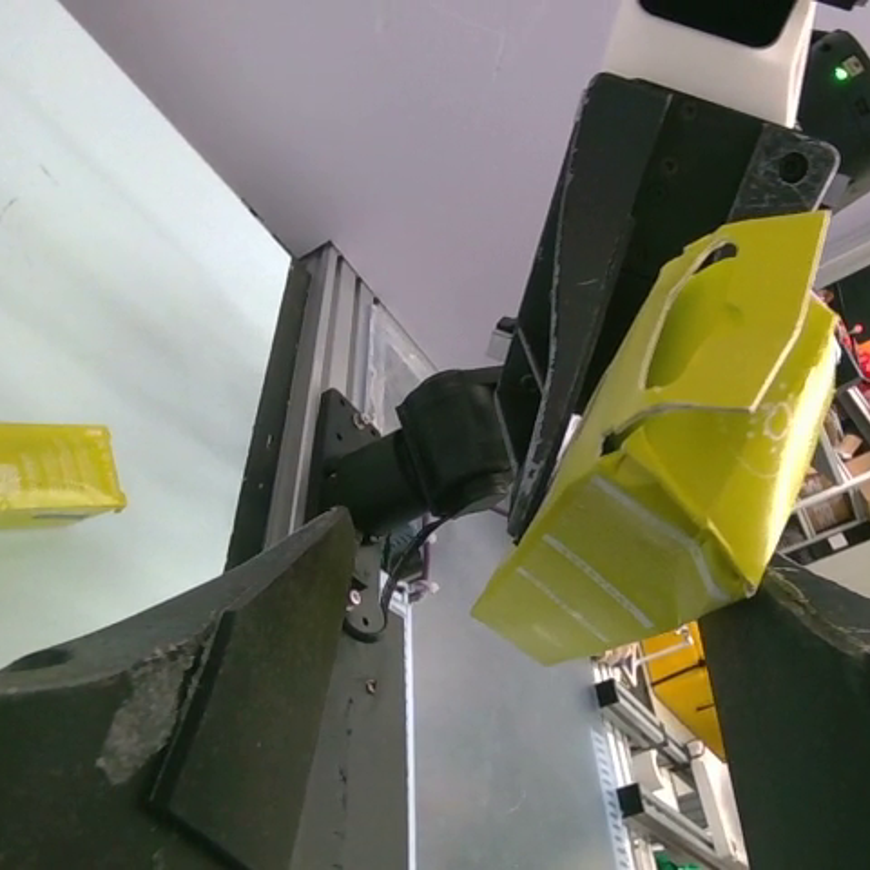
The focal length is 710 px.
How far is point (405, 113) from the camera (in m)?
0.633
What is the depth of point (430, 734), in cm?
48.9
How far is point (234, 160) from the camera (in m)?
0.642
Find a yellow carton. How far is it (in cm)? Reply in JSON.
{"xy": [8, 475], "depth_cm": 25.1}
